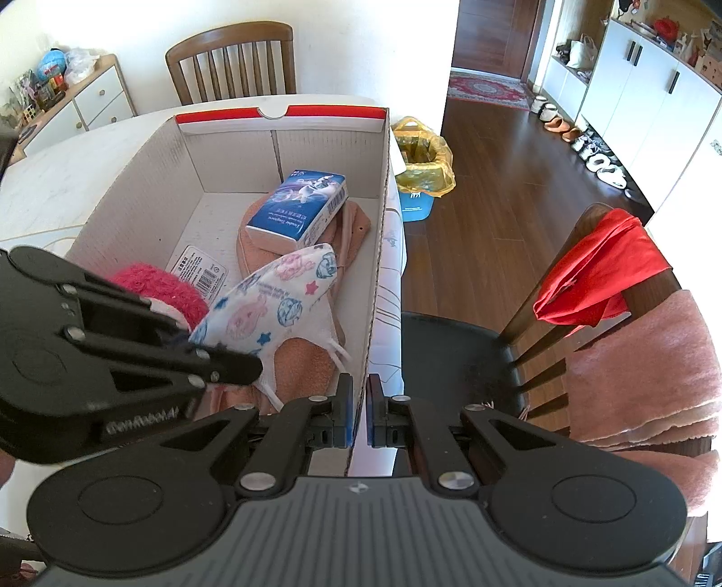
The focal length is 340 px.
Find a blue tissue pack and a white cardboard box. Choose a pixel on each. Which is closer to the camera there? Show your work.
Blue tissue pack: at (299, 211), depth ≈ 24.0 cm
White cardboard box: at (189, 186), depth ≈ 30.8 cm
Depths: 24.0 < 30.8
Closer to the camera: blue tissue pack
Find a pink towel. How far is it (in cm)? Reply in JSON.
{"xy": [635, 394], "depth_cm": 26.3}
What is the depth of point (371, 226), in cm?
30.5
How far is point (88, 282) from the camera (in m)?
0.135
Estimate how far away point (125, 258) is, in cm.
22.9
